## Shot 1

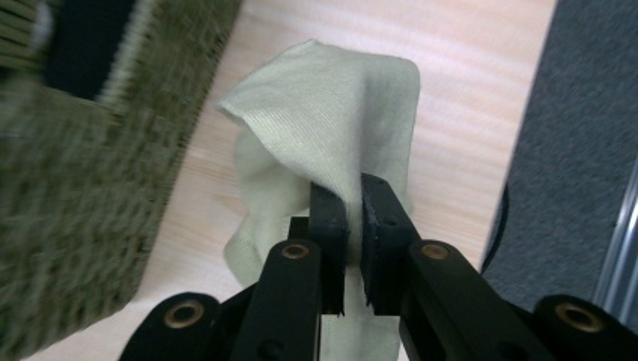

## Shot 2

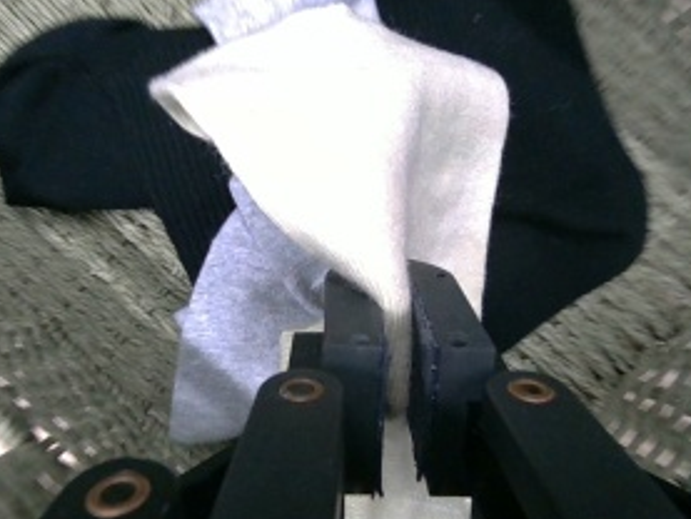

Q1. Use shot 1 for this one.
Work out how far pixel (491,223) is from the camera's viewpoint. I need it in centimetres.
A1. Around 17.2cm

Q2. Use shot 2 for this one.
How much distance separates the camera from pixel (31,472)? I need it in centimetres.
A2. Around 14.0cm

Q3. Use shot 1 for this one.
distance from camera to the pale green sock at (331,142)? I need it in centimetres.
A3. Around 8.3cm

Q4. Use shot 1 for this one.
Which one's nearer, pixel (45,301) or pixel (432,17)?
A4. Pixel (45,301)

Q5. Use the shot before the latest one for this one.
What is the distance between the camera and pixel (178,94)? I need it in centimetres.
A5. Around 14.9cm

